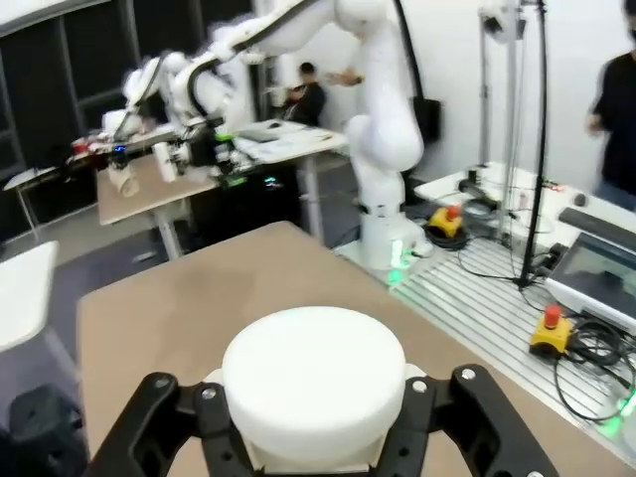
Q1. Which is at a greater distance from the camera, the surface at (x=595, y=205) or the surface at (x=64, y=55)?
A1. the surface at (x=64, y=55)

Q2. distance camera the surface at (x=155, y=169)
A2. 211.0 centimetres

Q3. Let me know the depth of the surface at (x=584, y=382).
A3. 54.8 centimetres

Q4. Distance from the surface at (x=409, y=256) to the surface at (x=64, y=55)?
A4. 433.6 centimetres

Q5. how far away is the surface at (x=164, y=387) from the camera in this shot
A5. 10.1 centimetres

